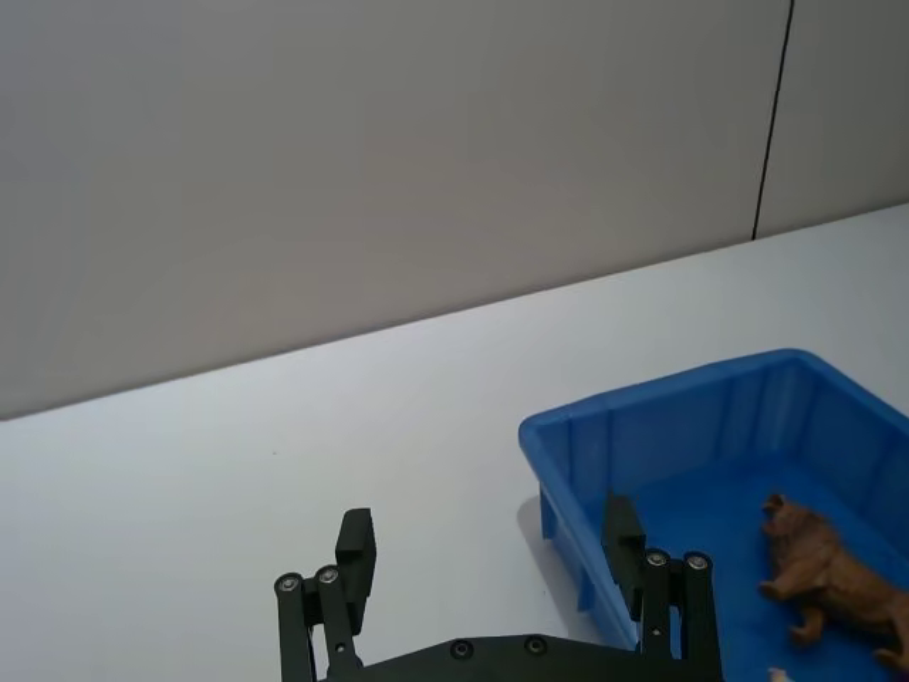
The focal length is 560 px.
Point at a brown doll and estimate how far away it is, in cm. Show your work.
Location: (818, 574)
Endpoints: (792, 637), (858, 561)
Span in pixels = sqrt((858 - 792)**2 + (637 - 561)**2) = 101 px
Real span ~ 4.6 cm
Depth = focal length * real span / span in pixels = 560 * 4.6 / 101 = 25.5 cm
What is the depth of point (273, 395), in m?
0.450
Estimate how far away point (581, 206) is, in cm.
53.1
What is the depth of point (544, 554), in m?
0.307
